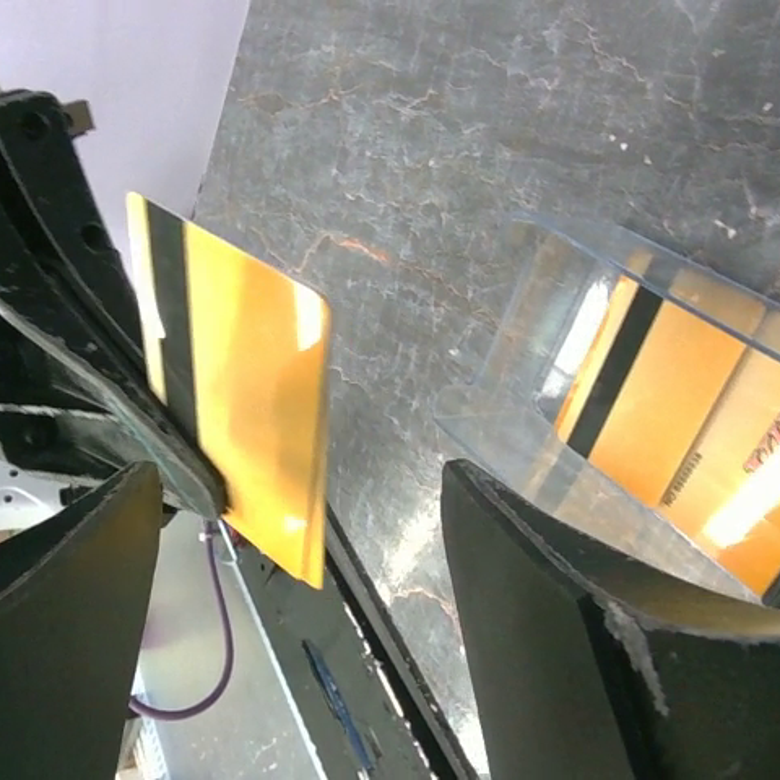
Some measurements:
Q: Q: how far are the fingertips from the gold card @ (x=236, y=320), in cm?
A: 3.5cm.
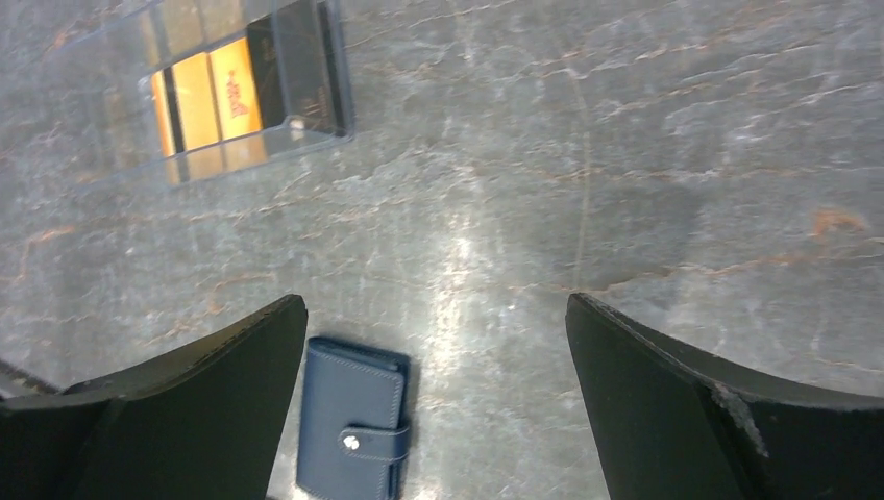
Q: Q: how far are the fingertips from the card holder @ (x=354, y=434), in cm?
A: 17.7cm.
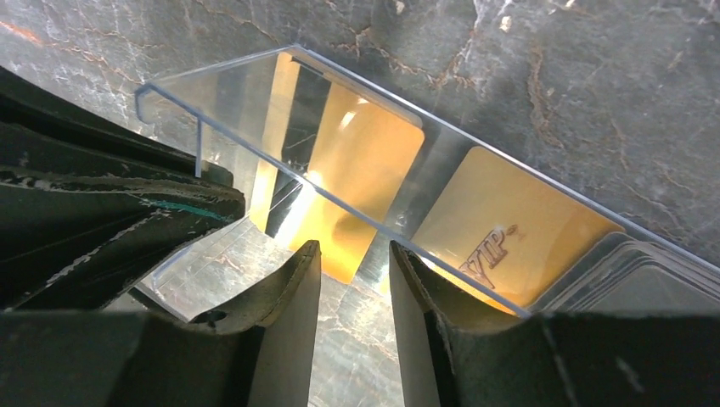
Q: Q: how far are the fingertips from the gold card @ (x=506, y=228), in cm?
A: 5.8cm.
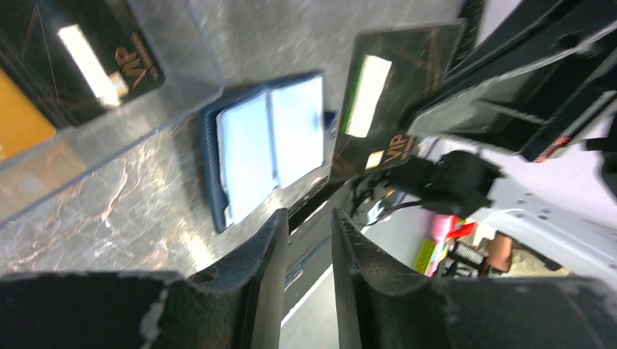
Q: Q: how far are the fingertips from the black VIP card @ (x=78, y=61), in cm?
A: 13.7cm.
